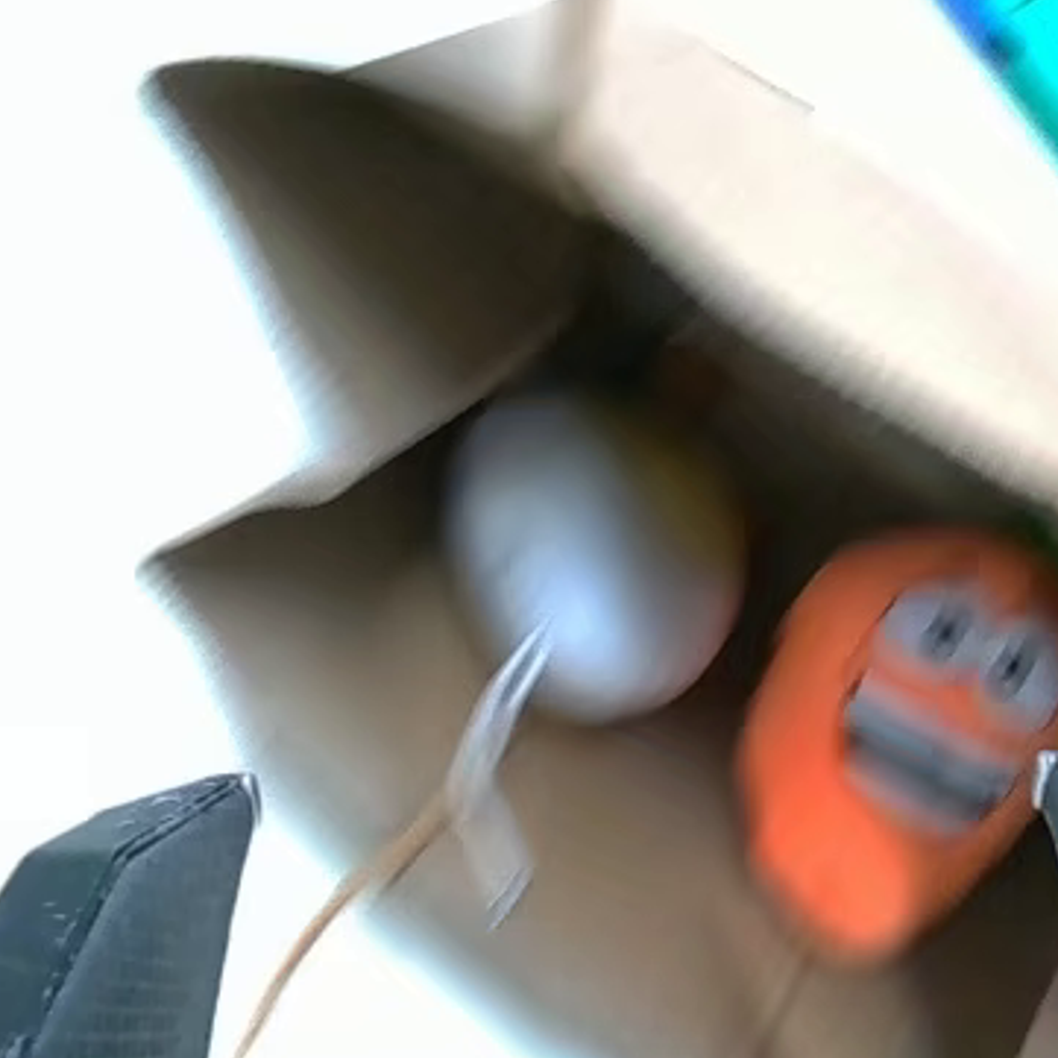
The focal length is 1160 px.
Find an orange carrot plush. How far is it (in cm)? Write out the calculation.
Location: (939, 657)
Edges: (778, 893), (1029, 554)
Span in pixels = sqrt((1029 - 778)^2 + (893 - 554)^2) = 422 px
True span ≈ 7.3 cm
Distance from the camera = focal length * true span / span in pixels = 1160 * 7.3 / 422 = 20.1 cm
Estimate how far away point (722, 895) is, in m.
0.209
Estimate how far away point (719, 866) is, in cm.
21.2
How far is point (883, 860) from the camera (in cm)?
19.1
